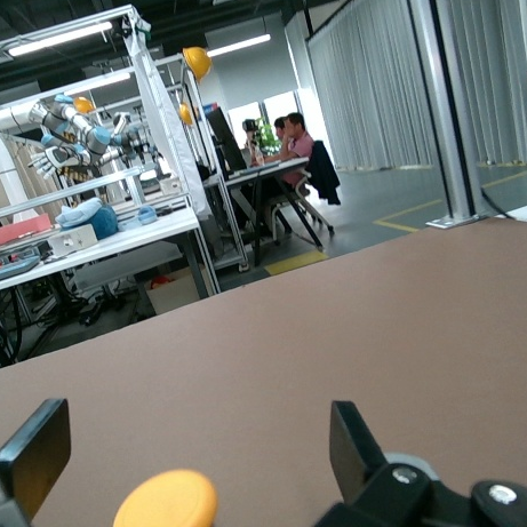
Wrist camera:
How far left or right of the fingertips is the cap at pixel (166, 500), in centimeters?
1.1 cm left
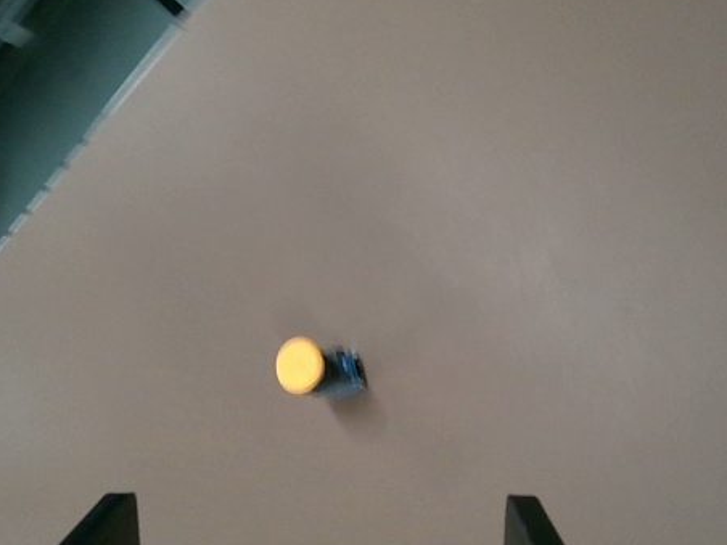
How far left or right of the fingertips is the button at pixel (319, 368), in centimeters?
2.0 cm left
